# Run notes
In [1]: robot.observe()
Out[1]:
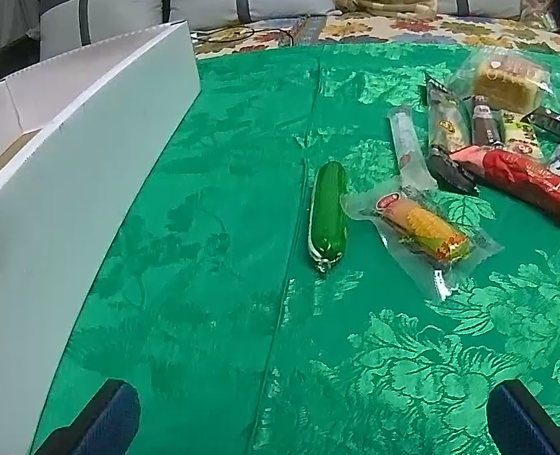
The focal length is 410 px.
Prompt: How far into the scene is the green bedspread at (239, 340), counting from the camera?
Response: 20 cm

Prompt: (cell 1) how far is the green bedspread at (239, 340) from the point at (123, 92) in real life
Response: 22 cm

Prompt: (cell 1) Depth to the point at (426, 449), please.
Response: 14 cm

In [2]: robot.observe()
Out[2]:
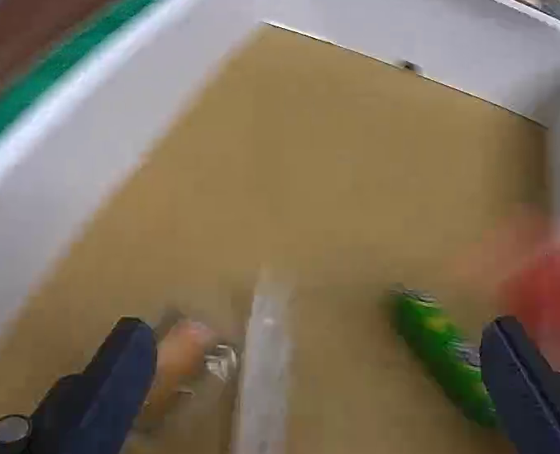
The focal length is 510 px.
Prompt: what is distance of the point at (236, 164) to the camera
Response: 35 cm

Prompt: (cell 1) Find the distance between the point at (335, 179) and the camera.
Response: 27 cm

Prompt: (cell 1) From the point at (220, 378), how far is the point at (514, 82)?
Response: 38 cm

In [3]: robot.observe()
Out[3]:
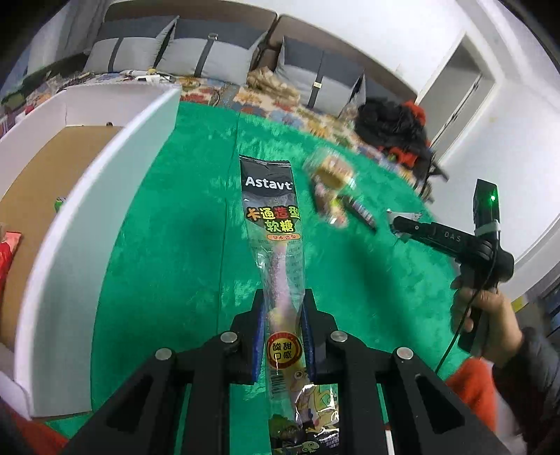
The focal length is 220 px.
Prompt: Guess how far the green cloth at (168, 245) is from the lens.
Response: 22 cm

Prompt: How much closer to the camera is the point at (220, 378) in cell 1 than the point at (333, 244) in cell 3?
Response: 14 cm

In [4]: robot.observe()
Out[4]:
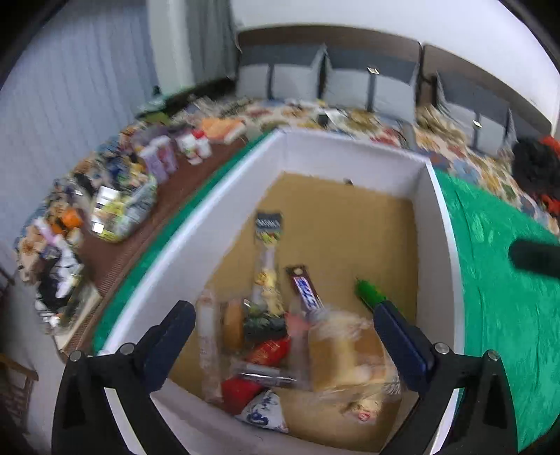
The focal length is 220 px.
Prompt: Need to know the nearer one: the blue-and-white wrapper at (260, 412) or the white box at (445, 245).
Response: the blue-and-white wrapper

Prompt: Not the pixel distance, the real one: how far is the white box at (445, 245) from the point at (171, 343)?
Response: 28 cm

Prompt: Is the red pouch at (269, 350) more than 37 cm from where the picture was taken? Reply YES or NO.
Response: NO

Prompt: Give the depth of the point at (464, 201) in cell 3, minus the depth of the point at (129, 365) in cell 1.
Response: 136 cm

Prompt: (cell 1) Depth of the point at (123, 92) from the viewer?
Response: 31 cm

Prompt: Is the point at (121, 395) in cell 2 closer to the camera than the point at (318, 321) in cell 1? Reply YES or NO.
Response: YES

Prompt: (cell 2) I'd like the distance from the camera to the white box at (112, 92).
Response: 28 cm

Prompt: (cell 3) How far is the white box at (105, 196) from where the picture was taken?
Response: 15 cm

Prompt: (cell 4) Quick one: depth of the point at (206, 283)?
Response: 29 cm

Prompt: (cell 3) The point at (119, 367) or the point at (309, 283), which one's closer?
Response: the point at (119, 367)

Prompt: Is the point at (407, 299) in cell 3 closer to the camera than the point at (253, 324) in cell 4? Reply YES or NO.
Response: NO

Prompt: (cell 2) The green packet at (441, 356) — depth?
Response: 27 cm

